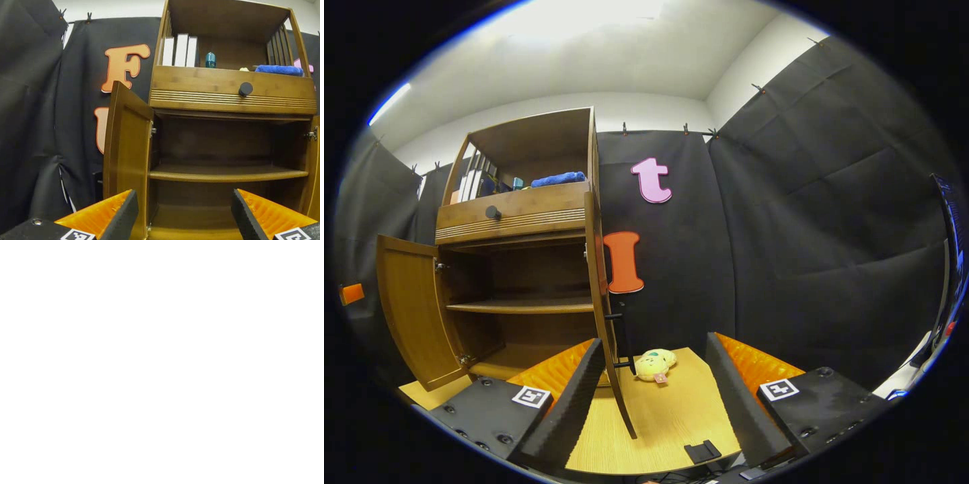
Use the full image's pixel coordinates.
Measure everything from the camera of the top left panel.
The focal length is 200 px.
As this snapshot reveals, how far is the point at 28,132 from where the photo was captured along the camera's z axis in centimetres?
81.8

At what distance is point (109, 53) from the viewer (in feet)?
3.645

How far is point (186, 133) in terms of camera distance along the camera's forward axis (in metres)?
0.902

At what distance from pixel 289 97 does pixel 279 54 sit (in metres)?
0.431

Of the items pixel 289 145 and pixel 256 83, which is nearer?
pixel 256 83

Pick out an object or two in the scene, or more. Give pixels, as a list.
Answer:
- brown wooden double-door shoe cabinet (233, 120)

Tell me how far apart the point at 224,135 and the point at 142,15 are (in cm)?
106.3

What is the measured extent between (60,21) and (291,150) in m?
1.585

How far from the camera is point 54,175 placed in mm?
988

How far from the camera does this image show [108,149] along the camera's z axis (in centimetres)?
27.6

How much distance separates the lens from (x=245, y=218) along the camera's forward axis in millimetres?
109

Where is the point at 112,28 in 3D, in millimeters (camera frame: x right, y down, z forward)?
(-355, -703, 1162)

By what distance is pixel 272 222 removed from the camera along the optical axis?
0.090 metres

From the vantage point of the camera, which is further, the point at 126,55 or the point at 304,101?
the point at 126,55

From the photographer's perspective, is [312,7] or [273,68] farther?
[312,7]

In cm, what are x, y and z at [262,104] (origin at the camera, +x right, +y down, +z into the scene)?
(30.8, -4.8, 52.2)

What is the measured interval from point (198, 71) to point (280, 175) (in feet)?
1.558

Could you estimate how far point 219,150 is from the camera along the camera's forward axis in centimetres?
86.5
